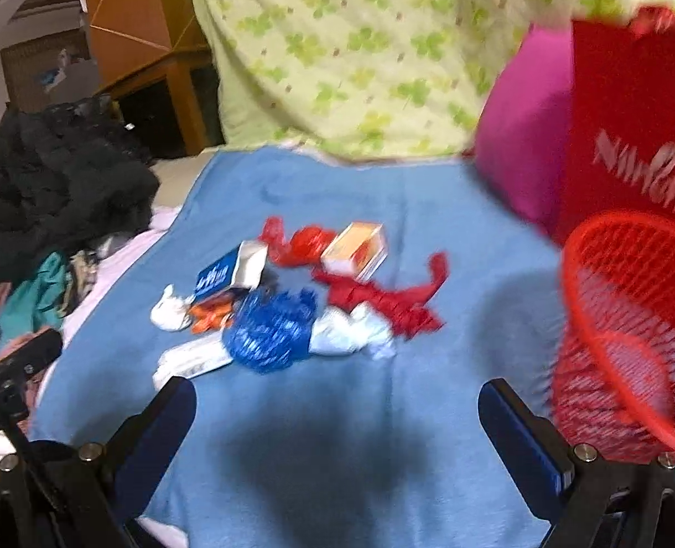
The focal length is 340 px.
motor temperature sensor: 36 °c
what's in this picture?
it shows an open gripper in front of a cluster of crumpled plastic bags and small boxes on a blue cloth, with a red basket off to the right.
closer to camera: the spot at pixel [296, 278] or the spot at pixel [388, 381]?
The spot at pixel [388, 381]
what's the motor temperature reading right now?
36 °c
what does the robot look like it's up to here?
it looks like it's about to pick up or sort the small items, maybe into the basket.
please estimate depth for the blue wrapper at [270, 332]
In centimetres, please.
32.1 centimetres
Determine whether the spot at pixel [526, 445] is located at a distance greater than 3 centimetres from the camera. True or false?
True
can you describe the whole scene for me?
a small pile of crumpled plastic bags and little boxes sits on a blue cloth, with two dark gripper fingers reaching in from the bottom. a red plastic basket, a red bag and something bright pink are on the right, and there's a heap of dark clothes or fabric on the left. a pale yellow cloth with a green leafy print hangs at the back.
